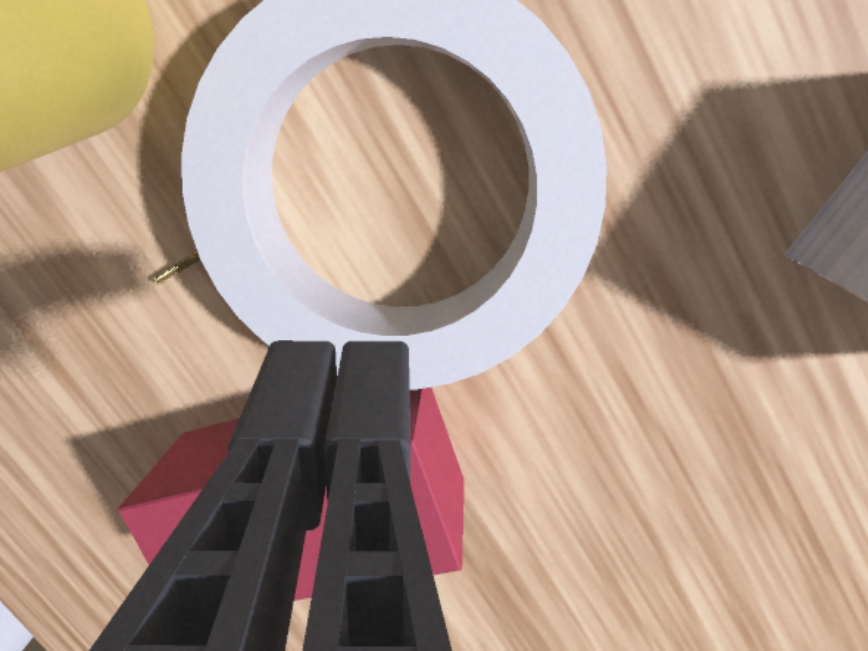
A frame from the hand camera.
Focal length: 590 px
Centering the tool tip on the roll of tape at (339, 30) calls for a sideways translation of 0.005 m left.
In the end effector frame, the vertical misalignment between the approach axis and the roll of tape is 0.051 m up.
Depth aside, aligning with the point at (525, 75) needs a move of 0.039 m right and 0.042 m up.
